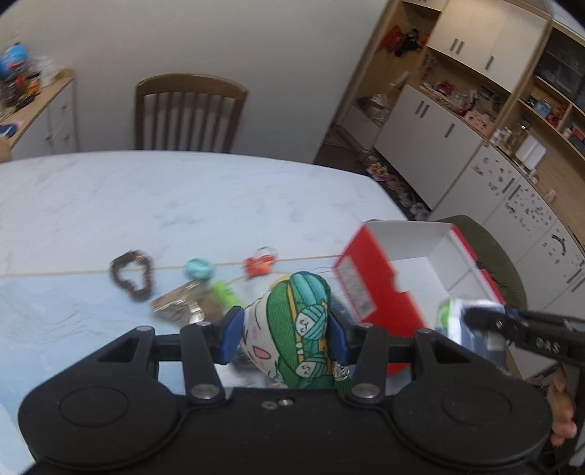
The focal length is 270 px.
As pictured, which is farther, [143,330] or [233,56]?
[233,56]

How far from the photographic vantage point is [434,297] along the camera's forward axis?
501mm

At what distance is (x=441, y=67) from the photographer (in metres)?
1.948

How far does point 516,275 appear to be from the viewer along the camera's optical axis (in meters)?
0.668

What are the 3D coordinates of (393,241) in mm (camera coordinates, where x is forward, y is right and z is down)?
(470, 194, -14)

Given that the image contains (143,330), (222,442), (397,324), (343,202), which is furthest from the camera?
(343,202)

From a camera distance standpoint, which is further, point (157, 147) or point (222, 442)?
point (157, 147)

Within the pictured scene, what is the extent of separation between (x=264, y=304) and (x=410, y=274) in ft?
1.514

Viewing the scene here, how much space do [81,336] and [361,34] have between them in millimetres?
1476

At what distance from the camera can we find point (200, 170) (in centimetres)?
52.0

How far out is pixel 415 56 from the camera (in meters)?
2.152

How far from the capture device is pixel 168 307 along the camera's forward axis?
28.6 centimetres

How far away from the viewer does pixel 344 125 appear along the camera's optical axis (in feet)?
9.830

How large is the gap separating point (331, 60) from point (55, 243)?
130.4 cm

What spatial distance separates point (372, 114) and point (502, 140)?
1.468 metres

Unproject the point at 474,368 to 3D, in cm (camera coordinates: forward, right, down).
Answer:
(6.0, 5.5, 3.5)

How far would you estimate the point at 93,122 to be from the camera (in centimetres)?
87.8

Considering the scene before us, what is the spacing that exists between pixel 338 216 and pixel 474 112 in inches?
86.27

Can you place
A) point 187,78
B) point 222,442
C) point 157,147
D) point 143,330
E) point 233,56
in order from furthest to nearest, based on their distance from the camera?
point 157,147 > point 233,56 > point 187,78 > point 143,330 > point 222,442

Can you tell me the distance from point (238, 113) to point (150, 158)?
63.6 cm

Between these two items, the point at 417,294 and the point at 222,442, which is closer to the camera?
the point at 222,442

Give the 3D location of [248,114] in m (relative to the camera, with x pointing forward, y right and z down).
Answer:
(1.181, -0.183, -0.640)

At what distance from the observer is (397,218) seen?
2.151ft
